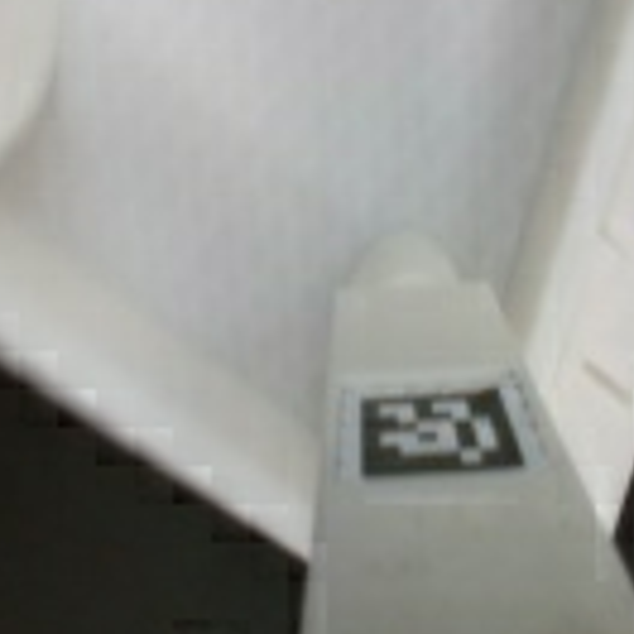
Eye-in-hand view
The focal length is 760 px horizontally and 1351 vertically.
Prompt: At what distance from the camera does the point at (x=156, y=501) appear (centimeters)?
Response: 19.6

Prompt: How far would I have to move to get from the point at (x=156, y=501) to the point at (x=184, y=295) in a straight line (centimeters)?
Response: 3.2

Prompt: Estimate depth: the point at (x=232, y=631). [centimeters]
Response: 20.1

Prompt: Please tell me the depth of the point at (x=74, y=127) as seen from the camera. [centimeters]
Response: 18.2

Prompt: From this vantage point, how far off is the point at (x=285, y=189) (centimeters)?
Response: 18.2

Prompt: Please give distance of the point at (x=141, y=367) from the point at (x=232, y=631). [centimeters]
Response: 4.8

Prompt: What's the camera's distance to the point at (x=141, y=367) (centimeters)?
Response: 18.0

